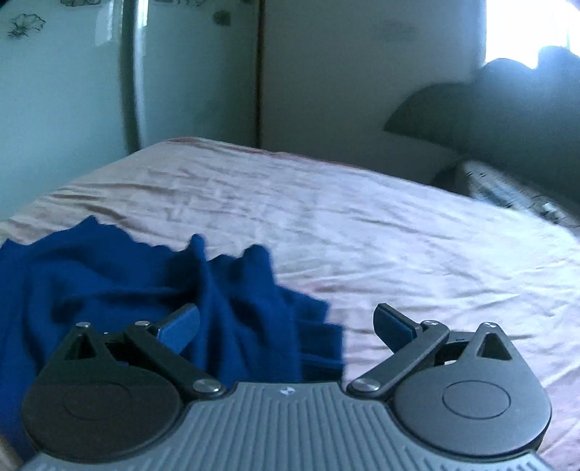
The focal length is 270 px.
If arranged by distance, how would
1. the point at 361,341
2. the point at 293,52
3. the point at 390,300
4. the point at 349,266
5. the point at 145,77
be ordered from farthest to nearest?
1. the point at 293,52
2. the point at 145,77
3. the point at 349,266
4. the point at 390,300
5. the point at 361,341

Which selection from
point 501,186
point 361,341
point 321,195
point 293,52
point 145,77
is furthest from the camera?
point 293,52

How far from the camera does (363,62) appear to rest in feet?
3.589

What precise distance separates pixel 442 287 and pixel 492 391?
25.1 centimetres

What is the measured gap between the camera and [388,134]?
121.3 cm

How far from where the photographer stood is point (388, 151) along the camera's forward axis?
1.254 meters

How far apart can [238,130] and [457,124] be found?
1157mm

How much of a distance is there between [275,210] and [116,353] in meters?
0.333

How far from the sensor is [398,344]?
9.8 centimetres

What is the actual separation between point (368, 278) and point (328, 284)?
0.150ft

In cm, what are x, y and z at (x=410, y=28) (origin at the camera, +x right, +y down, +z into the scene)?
(58.7, -103.7, 88.9)

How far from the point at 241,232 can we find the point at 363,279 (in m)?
0.163

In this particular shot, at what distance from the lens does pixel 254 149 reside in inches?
26.00

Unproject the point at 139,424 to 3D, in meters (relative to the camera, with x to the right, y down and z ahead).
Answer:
(-0.030, 0.036, 0.039)

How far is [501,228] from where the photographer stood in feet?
1.269

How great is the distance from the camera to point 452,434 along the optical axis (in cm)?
3.6

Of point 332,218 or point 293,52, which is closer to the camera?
point 332,218

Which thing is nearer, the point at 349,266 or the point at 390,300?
the point at 390,300

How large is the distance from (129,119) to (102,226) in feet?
2.526

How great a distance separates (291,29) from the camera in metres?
1.139

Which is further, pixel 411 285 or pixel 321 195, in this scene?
pixel 321 195

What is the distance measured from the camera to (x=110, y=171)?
518 mm

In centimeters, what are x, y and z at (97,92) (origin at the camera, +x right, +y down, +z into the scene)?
(-66.9, -52.9, 65.5)
